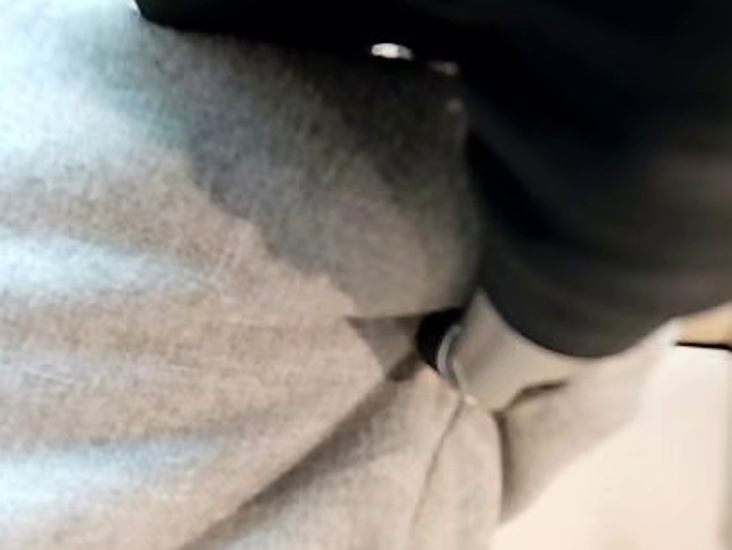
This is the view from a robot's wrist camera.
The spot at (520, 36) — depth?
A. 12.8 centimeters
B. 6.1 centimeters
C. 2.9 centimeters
B.
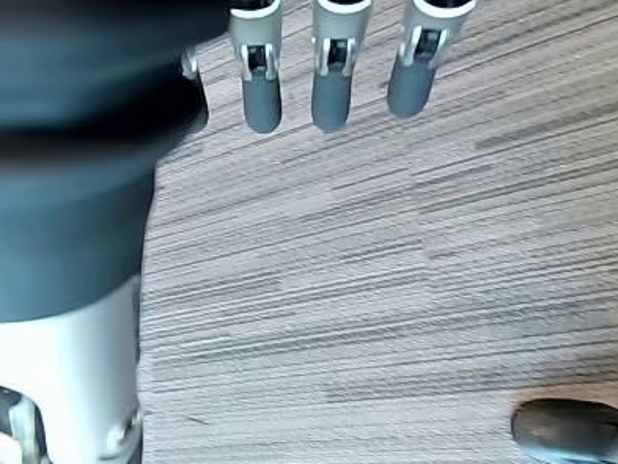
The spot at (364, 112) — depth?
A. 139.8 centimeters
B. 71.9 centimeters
B.
